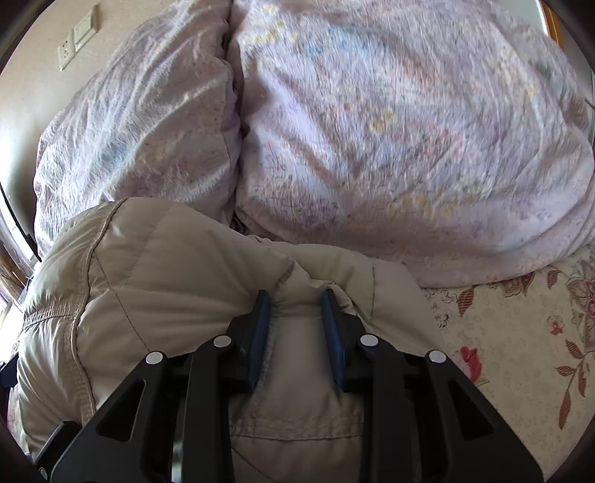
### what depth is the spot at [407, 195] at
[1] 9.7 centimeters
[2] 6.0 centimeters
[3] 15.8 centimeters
3

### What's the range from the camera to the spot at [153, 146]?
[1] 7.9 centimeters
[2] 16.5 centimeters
2

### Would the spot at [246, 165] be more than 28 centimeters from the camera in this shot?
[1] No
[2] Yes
1

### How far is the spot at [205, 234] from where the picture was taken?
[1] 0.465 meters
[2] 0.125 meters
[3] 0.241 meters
2

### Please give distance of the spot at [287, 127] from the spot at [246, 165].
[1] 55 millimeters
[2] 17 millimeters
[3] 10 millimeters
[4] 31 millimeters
1

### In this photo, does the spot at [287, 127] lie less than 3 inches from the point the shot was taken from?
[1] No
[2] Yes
1

